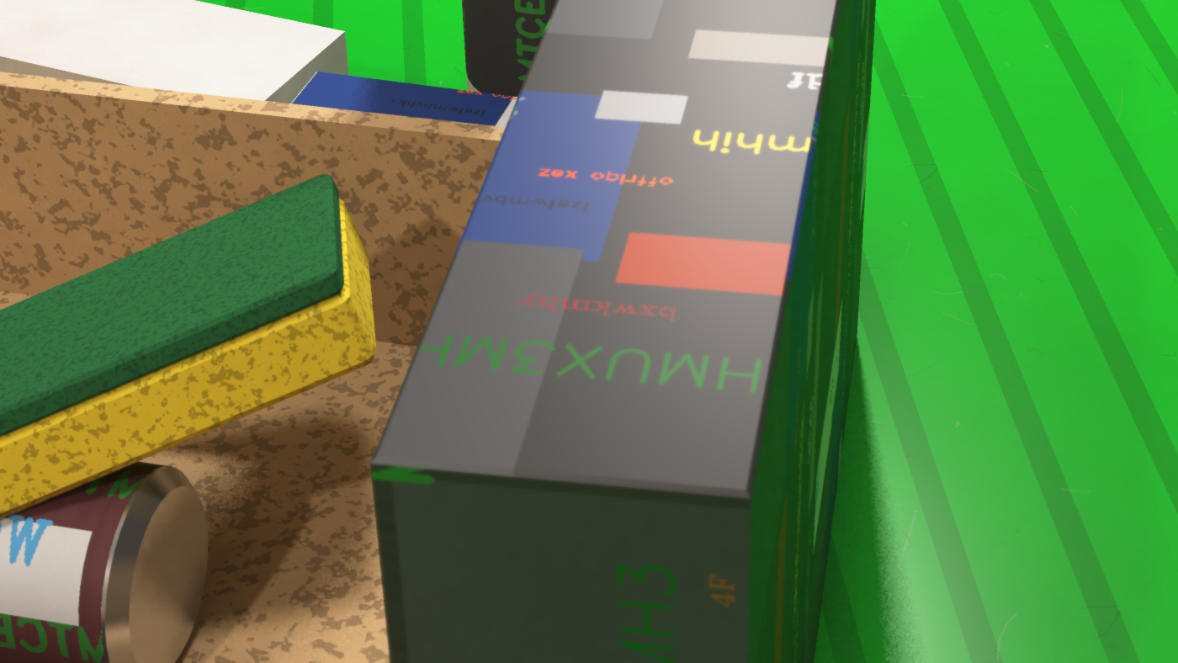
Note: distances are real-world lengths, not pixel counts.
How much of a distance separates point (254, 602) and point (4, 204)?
16.7cm

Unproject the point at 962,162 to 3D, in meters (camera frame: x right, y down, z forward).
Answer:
(0.121, -0.055, 0.738)

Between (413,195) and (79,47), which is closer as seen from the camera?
(413,195)

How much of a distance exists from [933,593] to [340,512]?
155 millimetres

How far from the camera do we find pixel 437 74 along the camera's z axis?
0.79 m

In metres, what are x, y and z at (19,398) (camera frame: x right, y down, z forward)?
(-0.127, 0.015, 0.506)

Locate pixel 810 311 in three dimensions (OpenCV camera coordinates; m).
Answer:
(0.040, -0.004, 0.414)

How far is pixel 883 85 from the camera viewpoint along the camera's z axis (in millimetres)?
781

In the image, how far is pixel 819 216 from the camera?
419mm

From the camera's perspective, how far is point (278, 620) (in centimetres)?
56.1

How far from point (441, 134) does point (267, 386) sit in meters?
0.12

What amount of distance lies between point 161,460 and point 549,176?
0.27 metres

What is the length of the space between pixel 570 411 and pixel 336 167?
314 mm

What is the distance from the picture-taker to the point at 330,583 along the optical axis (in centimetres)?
57.2

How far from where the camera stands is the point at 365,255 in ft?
1.85

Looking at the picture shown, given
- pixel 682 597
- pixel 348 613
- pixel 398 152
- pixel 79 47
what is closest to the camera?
pixel 682 597

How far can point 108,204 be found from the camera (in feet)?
2.15

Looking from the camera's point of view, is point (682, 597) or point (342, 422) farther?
point (342, 422)

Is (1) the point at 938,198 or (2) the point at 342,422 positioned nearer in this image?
(2) the point at 342,422

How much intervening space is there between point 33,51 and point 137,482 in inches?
8.81

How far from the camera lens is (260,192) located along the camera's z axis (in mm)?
637

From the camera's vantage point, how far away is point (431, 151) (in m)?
0.61

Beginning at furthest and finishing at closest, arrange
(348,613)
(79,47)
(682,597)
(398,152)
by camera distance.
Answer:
(79,47) > (398,152) > (348,613) > (682,597)
